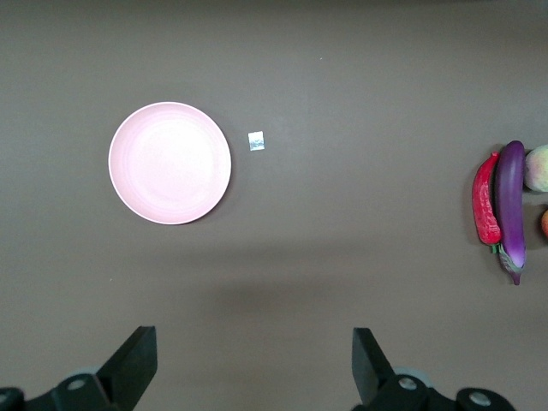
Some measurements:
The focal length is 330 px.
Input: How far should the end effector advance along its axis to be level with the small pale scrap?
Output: Around 41.2 centimeters
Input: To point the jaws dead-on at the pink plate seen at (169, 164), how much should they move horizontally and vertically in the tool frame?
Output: Left 17.0 centimeters, then up 10.2 centimeters
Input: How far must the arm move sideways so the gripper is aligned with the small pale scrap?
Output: Left 2.6 centimeters
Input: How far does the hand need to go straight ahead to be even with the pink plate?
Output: Around 40.2 centimeters
